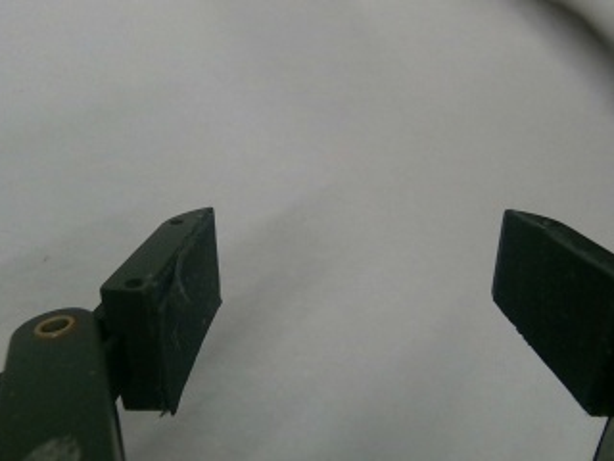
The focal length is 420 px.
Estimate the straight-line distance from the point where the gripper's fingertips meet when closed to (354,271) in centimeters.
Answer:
5.7

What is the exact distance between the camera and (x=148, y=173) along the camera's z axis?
6.01 inches

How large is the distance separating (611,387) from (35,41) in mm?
208

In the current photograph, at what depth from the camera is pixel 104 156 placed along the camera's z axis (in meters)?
0.150

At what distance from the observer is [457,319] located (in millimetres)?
174

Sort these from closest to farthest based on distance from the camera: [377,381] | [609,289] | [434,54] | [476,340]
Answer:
[609,289] → [377,381] → [476,340] → [434,54]

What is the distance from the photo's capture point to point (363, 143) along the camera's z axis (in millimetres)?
202

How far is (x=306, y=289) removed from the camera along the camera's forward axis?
15.5cm

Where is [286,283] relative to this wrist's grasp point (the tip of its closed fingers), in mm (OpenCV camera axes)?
(-19, 17, 41)

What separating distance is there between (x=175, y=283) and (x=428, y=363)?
118 millimetres

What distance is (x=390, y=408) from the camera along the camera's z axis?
0.145 meters

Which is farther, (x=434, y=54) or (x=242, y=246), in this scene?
(x=434, y=54)

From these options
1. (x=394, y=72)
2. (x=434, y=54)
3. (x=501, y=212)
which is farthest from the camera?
(x=434, y=54)

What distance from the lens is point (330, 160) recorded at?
18.8 cm

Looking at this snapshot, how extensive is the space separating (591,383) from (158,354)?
0.253 feet

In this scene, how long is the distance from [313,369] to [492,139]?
0.178m

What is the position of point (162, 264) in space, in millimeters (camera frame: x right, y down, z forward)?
(-25, 6, 72)

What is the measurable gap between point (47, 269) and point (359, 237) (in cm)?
11.2

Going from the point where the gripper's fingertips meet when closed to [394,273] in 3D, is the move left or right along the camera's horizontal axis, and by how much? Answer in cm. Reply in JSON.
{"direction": "right", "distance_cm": 2.4}

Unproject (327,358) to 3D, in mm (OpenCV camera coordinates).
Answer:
(7, 45, 145)

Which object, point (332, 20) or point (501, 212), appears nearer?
point (501, 212)

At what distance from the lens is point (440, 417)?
0.494 ft

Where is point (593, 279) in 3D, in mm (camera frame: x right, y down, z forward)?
(53, 9, 75)

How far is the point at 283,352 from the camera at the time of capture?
14.1cm

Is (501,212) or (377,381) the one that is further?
(501,212)

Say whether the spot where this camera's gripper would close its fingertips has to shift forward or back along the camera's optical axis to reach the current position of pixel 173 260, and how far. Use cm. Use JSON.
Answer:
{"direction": "back", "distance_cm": 3.6}
